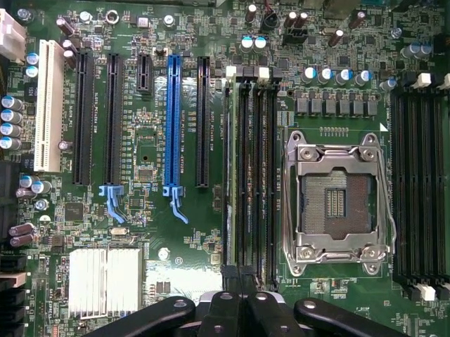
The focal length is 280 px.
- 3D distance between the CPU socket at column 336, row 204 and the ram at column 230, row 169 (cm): 8.1
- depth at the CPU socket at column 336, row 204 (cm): 19.8
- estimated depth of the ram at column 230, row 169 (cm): 19.2
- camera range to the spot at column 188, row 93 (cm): 19.7
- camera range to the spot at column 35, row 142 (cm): 17.5
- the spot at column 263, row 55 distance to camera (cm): 20.2
